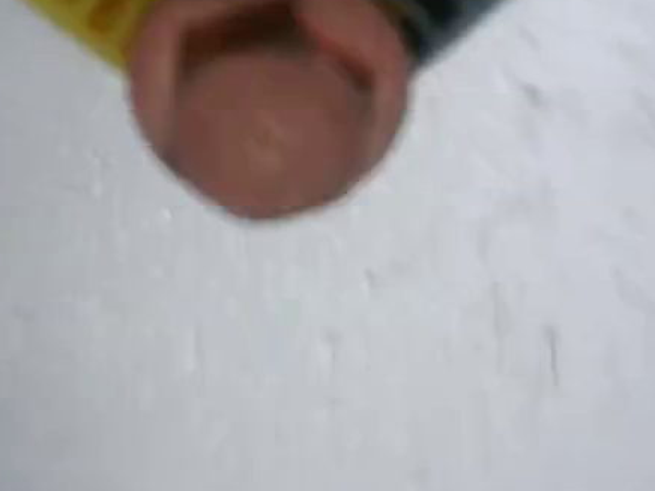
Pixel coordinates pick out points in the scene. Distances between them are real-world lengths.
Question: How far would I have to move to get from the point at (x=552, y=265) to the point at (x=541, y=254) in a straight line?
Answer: Approximately 6 millimetres.

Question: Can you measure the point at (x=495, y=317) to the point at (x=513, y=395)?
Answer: Approximately 33 millimetres.

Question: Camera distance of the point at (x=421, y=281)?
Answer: Approximately 290 millimetres.

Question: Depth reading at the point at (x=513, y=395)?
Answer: Approximately 287 millimetres.

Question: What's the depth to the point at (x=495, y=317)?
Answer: Approximately 288 millimetres.

